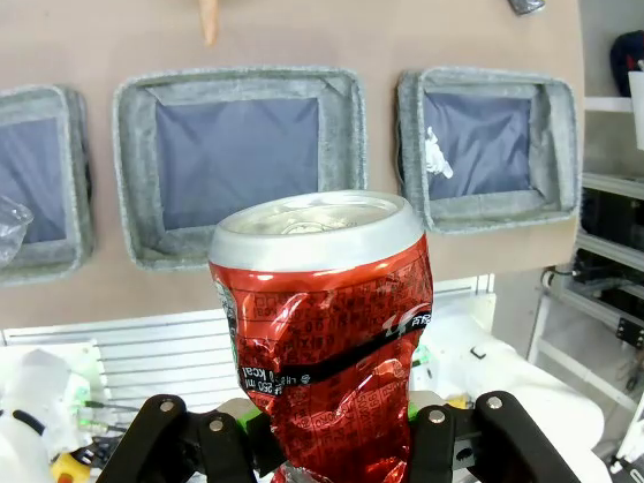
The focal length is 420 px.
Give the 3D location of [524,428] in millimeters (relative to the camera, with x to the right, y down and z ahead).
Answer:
(55, 50, 96)

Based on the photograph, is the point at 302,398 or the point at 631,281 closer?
the point at 302,398

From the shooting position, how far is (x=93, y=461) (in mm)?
685

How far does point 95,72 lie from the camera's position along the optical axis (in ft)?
1.457

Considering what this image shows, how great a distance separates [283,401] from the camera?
0.357 ft

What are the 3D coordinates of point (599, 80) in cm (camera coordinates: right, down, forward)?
(141.7, -83.8, 169.4)

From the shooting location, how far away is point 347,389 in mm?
110

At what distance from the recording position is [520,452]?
0.088m

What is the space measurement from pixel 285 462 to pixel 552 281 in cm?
213.0

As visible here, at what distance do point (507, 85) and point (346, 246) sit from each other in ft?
1.980

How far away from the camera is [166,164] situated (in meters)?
0.493

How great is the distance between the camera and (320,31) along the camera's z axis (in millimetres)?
510

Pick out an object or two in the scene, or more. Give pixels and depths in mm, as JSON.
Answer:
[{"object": "crushed red can", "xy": [323, 334], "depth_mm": 102}]

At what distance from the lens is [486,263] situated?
2.199 ft

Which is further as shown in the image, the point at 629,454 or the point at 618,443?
the point at 618,443

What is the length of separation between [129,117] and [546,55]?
666 millimetres

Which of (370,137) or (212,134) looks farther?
(370,137)

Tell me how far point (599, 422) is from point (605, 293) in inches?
66.10
